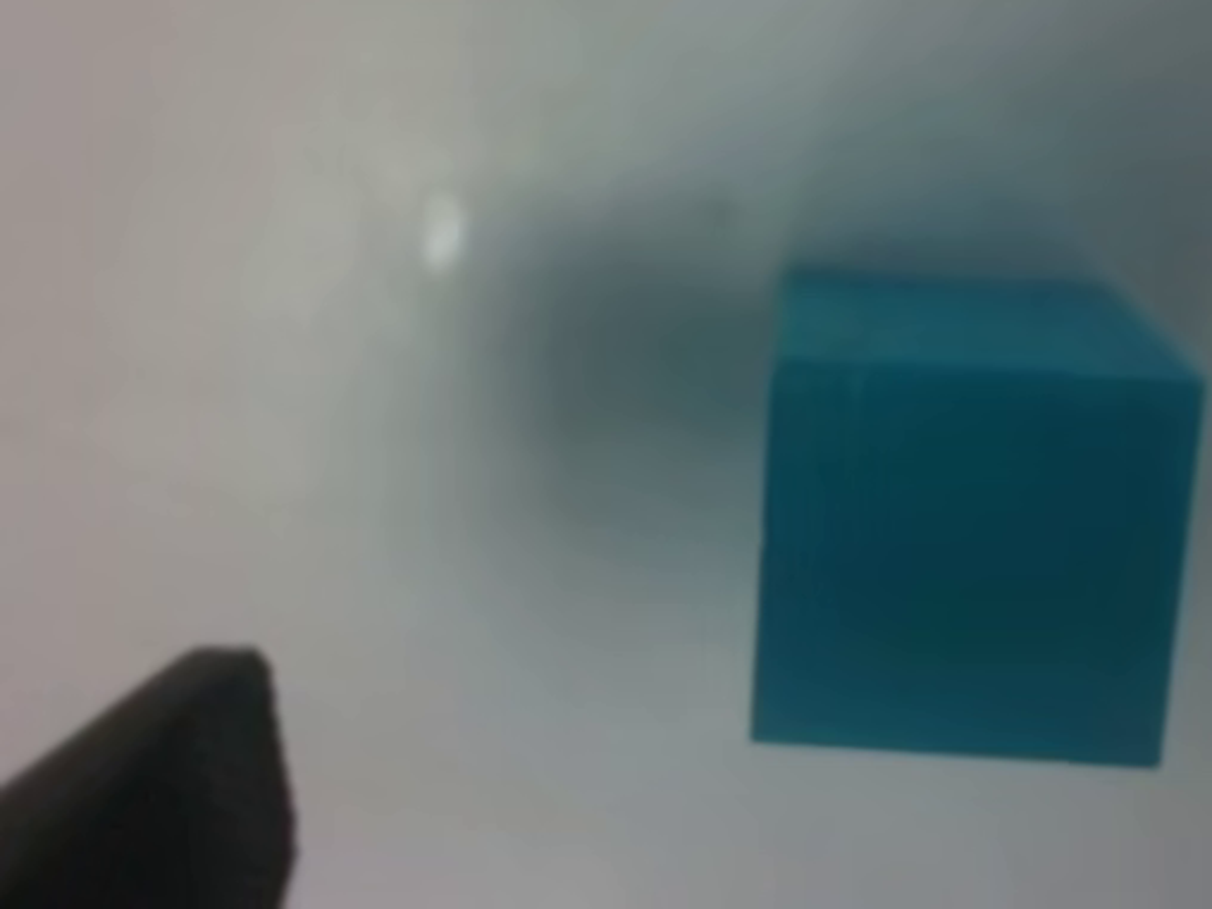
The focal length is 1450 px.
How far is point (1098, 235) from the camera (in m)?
0.167
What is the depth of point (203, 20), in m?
0.162
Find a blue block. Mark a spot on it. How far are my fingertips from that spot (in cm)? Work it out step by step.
Where the fingertips would meet: pixel (798, 700), depth ≈ 12.0 cm
Blue block: pixel (984, 442), depth ≈ 13.3 cm
Ahead = object depth − fingertip depth = 13.3 − 12.0 = 1.3 cm
Right of the fingertips ≈ 1.7 cm
Down from the fingertips ≈ -2.0 cm
Total distance = √(ahead² + right² + down²) = √(1.3² + 1.7² + (-2.0)²) = 2.9 cm
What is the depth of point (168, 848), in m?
0.099
